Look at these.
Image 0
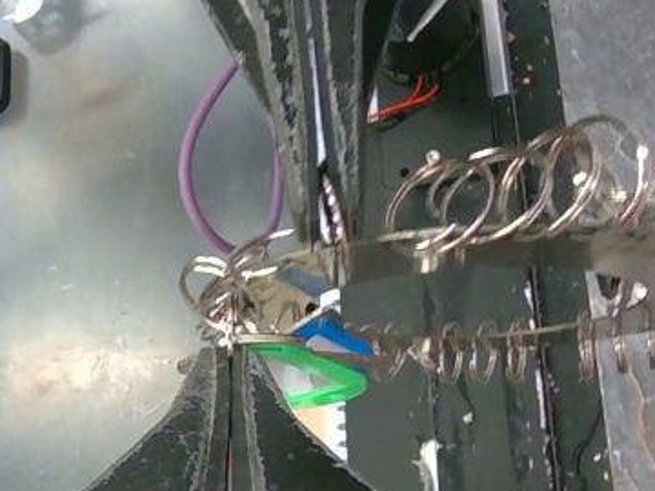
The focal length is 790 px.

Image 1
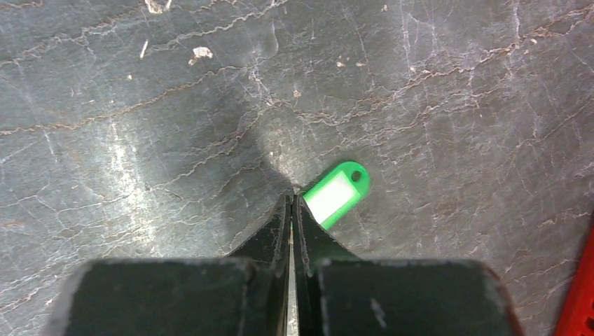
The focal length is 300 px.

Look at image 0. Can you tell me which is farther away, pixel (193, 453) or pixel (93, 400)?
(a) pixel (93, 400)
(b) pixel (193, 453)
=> a
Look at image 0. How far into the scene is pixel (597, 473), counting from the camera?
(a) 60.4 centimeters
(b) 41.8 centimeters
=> b
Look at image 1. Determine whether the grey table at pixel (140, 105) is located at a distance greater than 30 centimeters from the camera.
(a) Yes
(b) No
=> b
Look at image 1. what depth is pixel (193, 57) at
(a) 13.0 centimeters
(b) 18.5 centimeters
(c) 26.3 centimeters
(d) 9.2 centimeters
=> a
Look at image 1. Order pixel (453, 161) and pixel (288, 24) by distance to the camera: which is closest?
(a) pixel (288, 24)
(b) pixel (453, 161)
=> a
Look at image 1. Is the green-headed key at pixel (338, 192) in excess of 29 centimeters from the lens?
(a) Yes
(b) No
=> b
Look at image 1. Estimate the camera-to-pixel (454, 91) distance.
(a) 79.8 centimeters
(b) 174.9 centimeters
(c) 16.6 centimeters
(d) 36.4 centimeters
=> c
